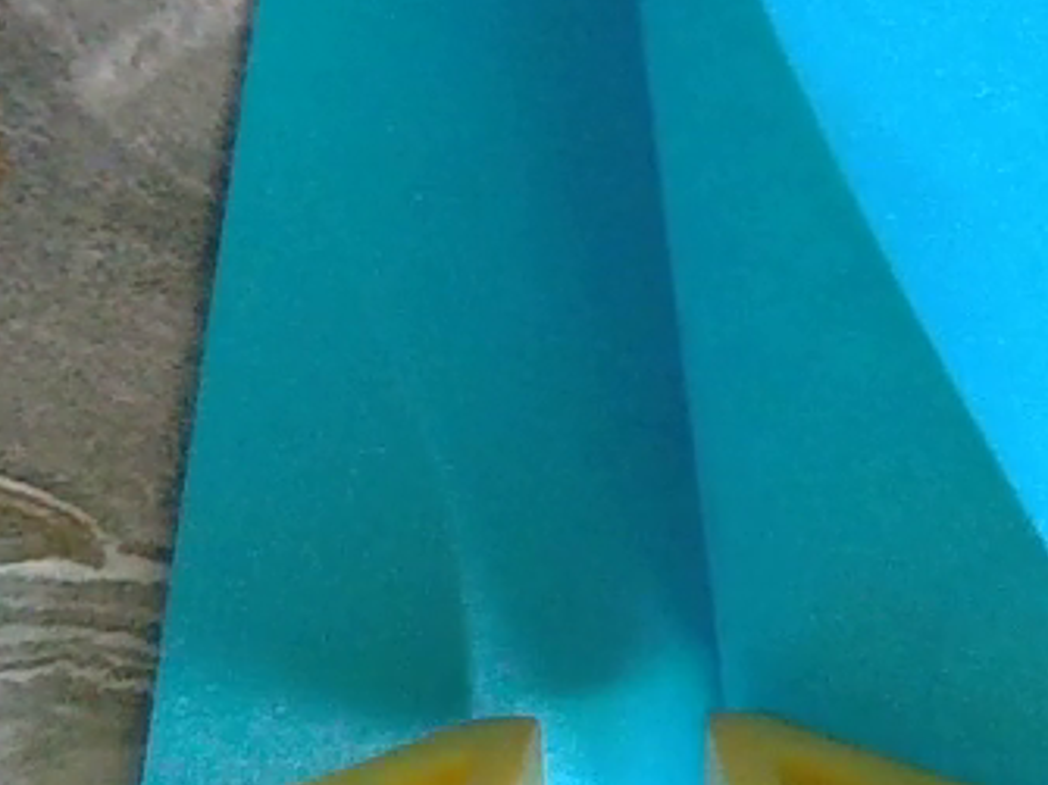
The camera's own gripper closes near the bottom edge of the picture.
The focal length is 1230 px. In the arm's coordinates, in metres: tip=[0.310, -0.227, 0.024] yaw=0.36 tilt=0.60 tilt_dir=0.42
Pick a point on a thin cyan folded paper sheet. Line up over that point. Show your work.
Thin cyan folded paper sheet: pixel (492, 195)
Going straight down, the gripper lands at: (573, 734)
Offset right in the picture ~ -0.003 m
Offset up in the picture ~ 0.045 m
Picture right, in the arm's axes = (cos(yaw), sin(yaw)) = (cos(0.36), sin(0.36)) = (0.936, 0.352)
Picture up, in the arm's axes = (-sin(yaw), cos(yaw)) = (-0.352, 0.936)
Move = offset right * picture right + offset up * picture up = -0.003 * (0.936, 0.352) + 0.045 * (-0.352, 0.936) = (-0.019, 0.041) m
Target = tip + move = (0.310, -0.227) + (-0.019, 0.041) = (0.291, -0.186) m
Length of the move = sqrt((-0.019)**2 + 0.041**2) = 0.045 m
Lined up already (within 0.02 m)? 0.045 >= 0.02, so no
